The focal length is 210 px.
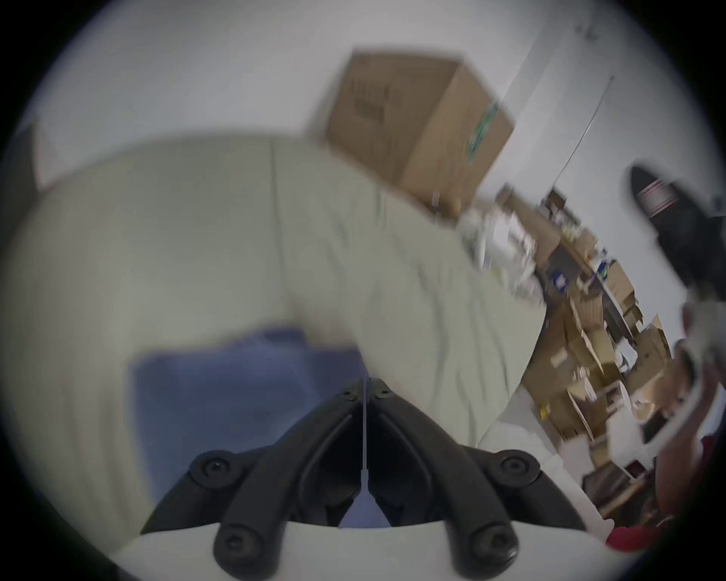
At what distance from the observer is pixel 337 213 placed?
43.1 centimetres

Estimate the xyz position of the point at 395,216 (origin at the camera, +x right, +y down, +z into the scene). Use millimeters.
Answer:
(87, -201, 548)

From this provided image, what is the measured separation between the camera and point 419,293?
362mm

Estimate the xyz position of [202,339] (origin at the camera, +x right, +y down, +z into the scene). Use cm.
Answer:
(-16.4, 4.9, 17.7)

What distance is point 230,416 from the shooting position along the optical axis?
5.65 inches

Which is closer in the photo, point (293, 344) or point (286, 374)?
point (286, 374)

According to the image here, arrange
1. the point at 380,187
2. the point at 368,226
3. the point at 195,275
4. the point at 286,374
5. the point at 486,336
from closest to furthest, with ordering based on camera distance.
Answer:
the point at 286,374, the point at 195,275, the point at 486,336, the point at 368,226, the point at 380,187

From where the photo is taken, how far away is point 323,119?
81.8cm

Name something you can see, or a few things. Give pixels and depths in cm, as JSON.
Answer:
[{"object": "blue-violet cloth shirt", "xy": [243, 398], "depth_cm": 15.8}]

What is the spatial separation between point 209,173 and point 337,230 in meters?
0.359

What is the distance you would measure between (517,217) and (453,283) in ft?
4.293

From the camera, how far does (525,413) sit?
2.520 ft

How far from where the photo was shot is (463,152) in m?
0.635

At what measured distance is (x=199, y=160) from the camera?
40.5 cm

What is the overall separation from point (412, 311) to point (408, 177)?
505 millimetres

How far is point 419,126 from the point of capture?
51.1cm

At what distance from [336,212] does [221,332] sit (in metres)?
0.334
